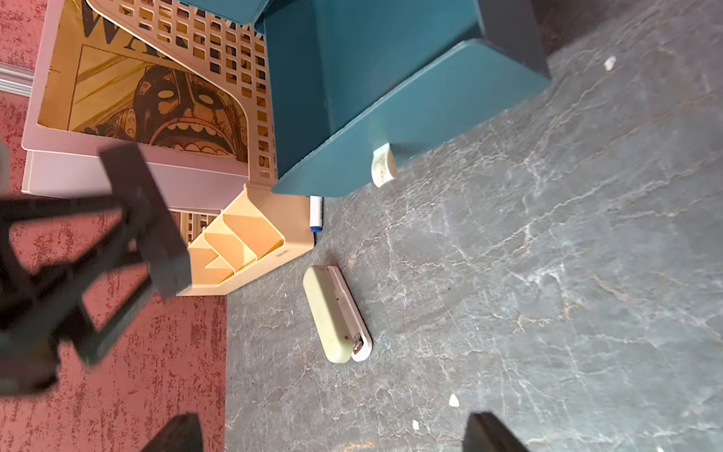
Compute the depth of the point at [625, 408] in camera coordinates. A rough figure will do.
I'd estimate 22 centimetres.
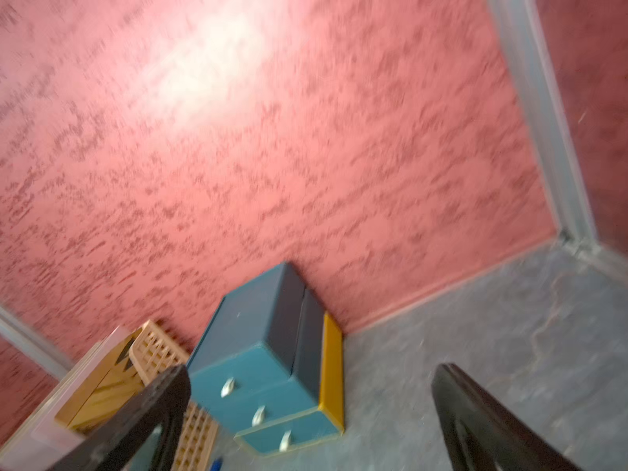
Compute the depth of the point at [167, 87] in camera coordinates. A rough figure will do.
I'd estimate 44 centimetres.
